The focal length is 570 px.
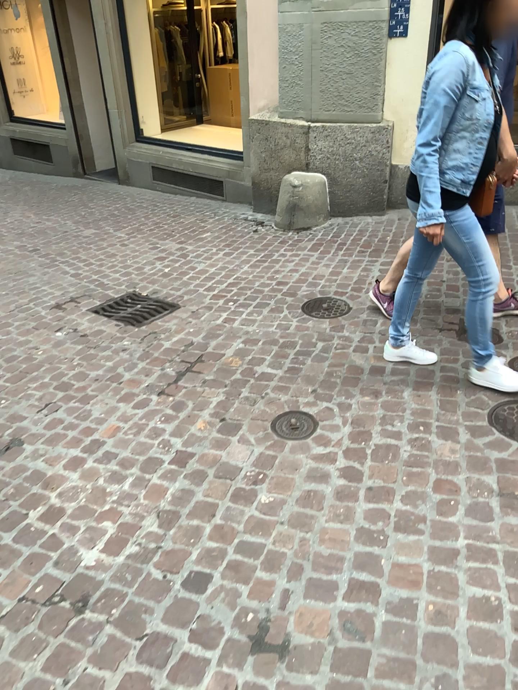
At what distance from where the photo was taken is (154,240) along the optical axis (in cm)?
491

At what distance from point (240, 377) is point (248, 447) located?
1.81 ft

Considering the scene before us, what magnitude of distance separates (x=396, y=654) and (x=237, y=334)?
199 cm

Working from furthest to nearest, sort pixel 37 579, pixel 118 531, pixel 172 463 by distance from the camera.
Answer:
pixel 172 463 → pixel 118 531 → pixel 37 579

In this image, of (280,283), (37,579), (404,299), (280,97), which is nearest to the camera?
(37,579)

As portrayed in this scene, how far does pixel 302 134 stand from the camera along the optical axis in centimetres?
473

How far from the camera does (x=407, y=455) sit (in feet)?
7.29

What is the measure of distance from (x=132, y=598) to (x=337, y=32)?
406 cm

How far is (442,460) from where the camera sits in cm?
217

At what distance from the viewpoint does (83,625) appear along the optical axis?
167 centimetres

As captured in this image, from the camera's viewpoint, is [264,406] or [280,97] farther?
[280,97]

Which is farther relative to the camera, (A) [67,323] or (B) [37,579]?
(A) [67,323]

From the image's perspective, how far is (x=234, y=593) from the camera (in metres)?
1.73

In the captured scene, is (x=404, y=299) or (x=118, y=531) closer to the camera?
(x=118, y=531)

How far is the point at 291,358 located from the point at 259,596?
141cm

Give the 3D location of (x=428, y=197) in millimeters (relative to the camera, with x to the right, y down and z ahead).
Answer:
(645, -531, 2166)

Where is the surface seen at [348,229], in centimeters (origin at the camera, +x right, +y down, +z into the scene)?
(72, -87, 461)

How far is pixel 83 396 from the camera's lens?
280 cm

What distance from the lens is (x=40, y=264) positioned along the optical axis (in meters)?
4.59

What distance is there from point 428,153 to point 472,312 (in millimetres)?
687

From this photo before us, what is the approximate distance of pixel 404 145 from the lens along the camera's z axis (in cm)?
468

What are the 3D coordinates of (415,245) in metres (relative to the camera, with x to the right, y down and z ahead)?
(0.68, -0.40, 2.47)

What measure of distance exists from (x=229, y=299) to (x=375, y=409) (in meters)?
1.48
